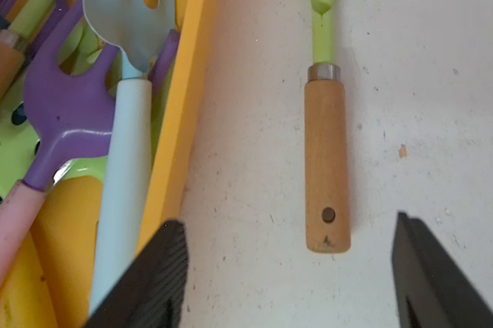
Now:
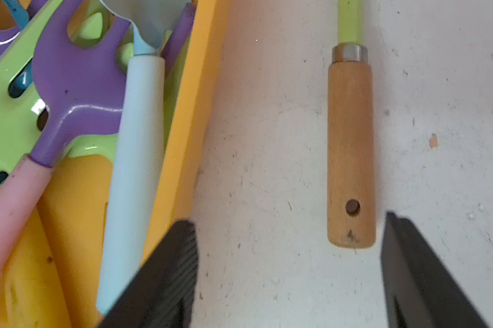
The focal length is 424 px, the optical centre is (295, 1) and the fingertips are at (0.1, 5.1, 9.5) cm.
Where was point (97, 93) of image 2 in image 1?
[88, 118]
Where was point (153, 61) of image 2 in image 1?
[141, 85]
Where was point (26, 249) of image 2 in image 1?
[20, 269]
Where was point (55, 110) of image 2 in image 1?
[47, 135]
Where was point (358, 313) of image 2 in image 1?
[337, 316]
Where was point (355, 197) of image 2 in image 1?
[330, 205]
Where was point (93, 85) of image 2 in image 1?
[84, 110]
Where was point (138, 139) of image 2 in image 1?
[127, 158]
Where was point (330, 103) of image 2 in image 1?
[307, 120]
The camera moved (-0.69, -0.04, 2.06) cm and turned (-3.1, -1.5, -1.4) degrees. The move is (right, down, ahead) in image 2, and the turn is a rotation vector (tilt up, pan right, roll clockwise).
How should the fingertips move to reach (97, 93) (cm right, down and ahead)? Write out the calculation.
Match in image 1: (88, 118)
Lens distortion: small
With the camera's turn undone = (88, 118) rotated by (3.1, 1.5, 1.4) degrees = (102, 88)
Disparity in x = 102 - 97 = 5 px, too small to triangulate
Estimated depth ≈ 22.4 cm
Right of the camera ≈ -10.4 cm
Down from the camera ≈ 4.6 cm
From the fingertips = (right, down, depth) - fingertips = (-10.4, 4.6, 22.4) - (0.1, 5.1, 9.5) = (-10.5, -0.5, 12.9) cm
Between the fingers? no
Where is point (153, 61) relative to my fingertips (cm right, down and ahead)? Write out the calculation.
Match in image 1: (141, 85)
Lens distortion: small
With the camera's turn undone = (141, 85) rotated by (3.1, 1.5, 1.4) degrees = (153, 57)
Disparity in y = 57 - 61 = -4 px, too small to triangulate
Estimated depth ≈ 21.6 cm
Right of the camera ≈ -7.2 cm
Down from the camera ≈ 2.9 cm
From the fingertips = (right, down, depth) - fingertips = (-7.2, 2.9, 21.6) - (0.1, 5.1, 9.5) = (-7.3, -2.2, 12.1) cm
Between the fingers? no
